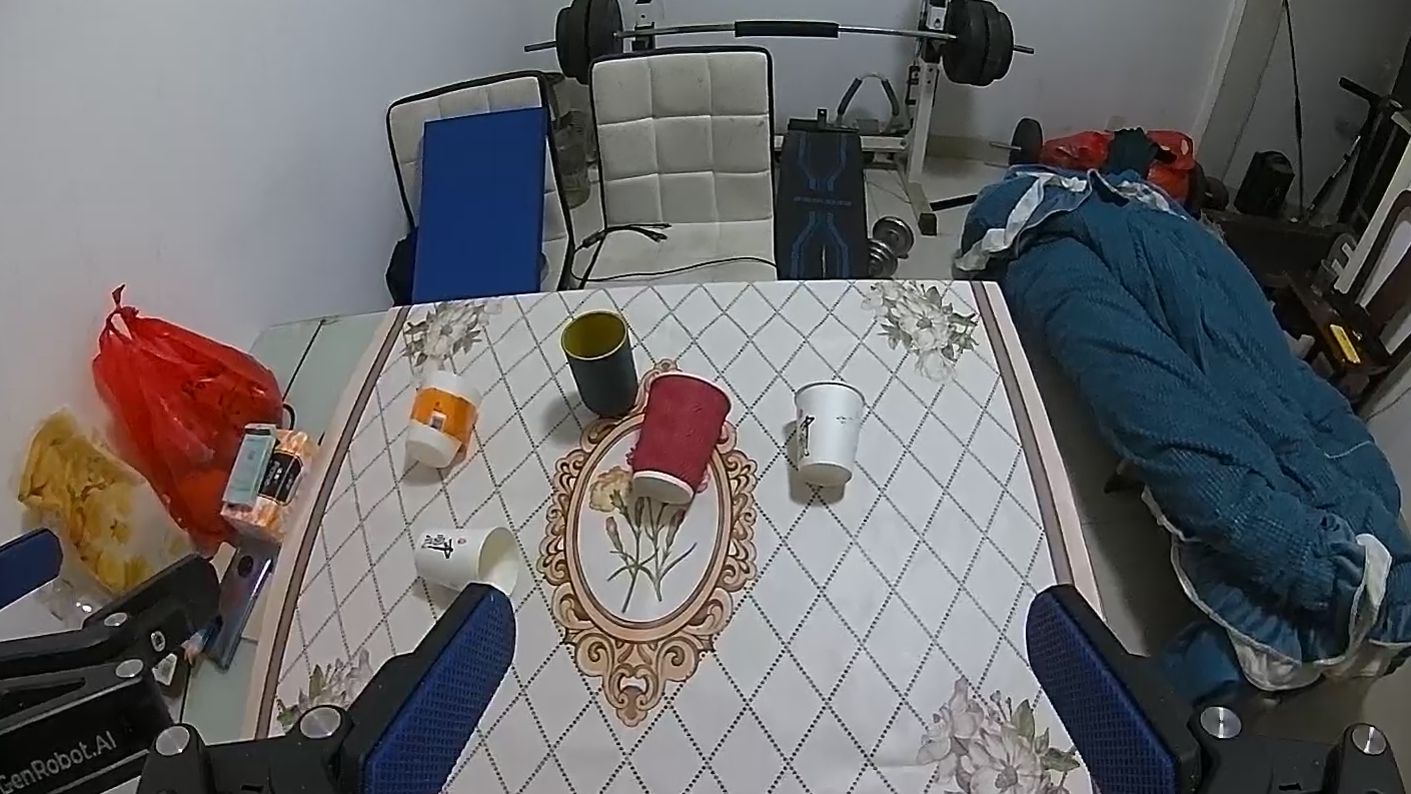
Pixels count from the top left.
What's the depth to the diamond-pattern cloth at x=888, y=592?

54.4cm

How far should the jaws open to grab the white paper cup at x=827, y=407?

6.1cm

Could a parallel gripper set to 10cm close around the red cup at x=682, y=421? Return a boolean.

true

So which is further, the red cup at x=682, y=421 or the blue quilt at x=1272, y=489?

the blue quilt

